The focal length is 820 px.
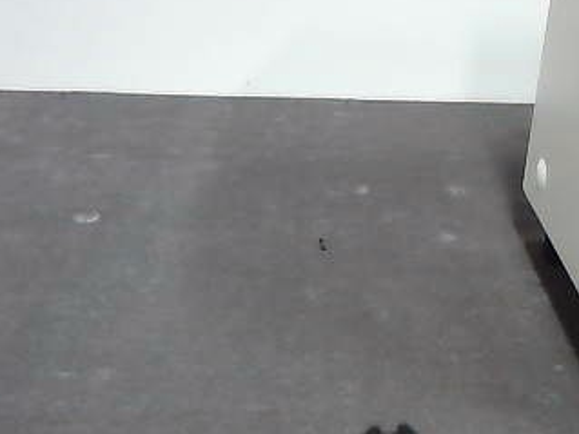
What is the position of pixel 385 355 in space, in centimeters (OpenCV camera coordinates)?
(4.5, 6.6, 38.7)

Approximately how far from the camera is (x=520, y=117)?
0.701 meters

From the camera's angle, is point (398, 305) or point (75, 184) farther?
point (75, 184)

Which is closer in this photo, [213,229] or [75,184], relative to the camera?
[213,229]

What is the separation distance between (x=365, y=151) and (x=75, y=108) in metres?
0.250

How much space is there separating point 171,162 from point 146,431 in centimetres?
29.3

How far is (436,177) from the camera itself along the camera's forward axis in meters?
0.583

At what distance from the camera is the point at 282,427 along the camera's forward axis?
340 mm

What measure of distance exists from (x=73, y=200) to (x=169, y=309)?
0.502 feet

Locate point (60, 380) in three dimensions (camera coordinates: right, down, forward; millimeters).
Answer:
(-99, 71, 372)

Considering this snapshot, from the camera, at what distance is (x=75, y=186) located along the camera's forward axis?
1.857 feet

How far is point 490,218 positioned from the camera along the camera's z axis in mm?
521

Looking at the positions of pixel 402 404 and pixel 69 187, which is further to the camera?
pixel 69 187

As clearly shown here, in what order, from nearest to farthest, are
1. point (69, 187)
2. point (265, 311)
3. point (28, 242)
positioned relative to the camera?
1. point (265, 311)
2. point (28, 242)
3. point (69, 187)

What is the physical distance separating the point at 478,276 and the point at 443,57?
31.5 centimetres

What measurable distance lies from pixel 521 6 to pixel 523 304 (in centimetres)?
35.6

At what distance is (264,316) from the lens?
1.372 feet

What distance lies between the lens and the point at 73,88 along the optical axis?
745mm

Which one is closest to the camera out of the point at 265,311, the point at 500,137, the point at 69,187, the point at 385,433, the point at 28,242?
the point at 385,433

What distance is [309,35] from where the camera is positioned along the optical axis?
28.09 inches

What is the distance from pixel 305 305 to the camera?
1.401 ft

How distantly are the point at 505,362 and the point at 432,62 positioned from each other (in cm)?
39.7

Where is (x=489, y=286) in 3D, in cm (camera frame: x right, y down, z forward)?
(11.0, 3.8, 44.3)
